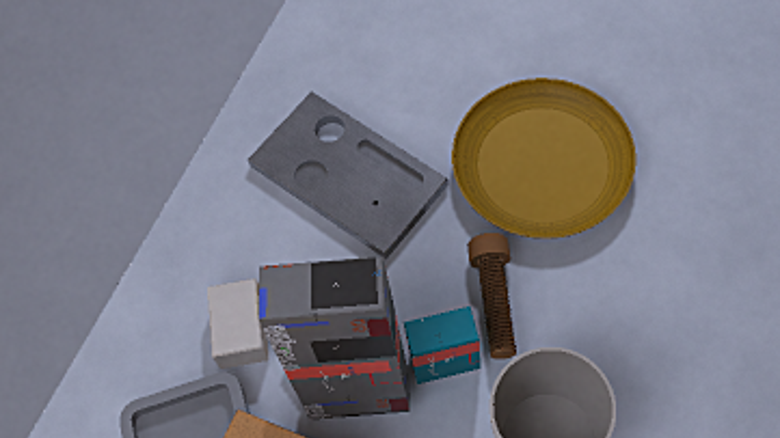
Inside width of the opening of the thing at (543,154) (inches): 5.5
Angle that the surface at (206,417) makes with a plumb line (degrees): 90
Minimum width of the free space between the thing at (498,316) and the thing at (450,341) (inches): 0.3
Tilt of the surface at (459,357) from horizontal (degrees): 90
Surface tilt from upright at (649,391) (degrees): 90
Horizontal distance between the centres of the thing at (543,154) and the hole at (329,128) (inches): 6.8
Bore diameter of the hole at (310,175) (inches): 1.1
